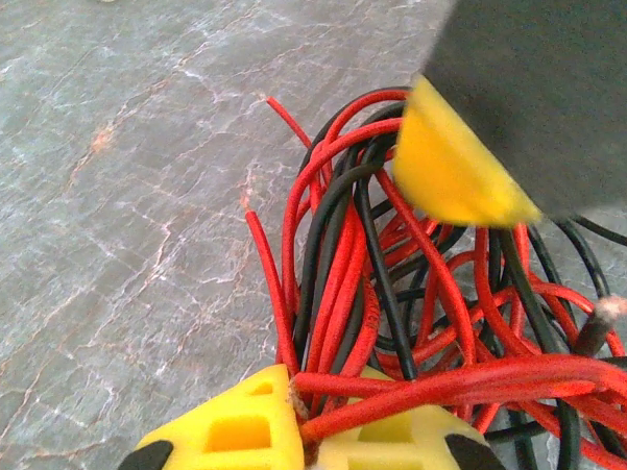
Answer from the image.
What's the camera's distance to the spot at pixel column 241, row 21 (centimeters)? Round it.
26 centimetres
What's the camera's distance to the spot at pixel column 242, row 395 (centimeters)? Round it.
8 centimetres
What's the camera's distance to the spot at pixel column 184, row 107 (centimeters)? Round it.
22 centimetres
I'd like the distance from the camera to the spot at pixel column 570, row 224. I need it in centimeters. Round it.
15 centimetres
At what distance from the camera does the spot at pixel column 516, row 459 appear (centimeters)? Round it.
12 centimetres
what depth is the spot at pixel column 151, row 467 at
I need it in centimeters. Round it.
6 centimetres
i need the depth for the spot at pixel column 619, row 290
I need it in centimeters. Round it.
14 centimetres
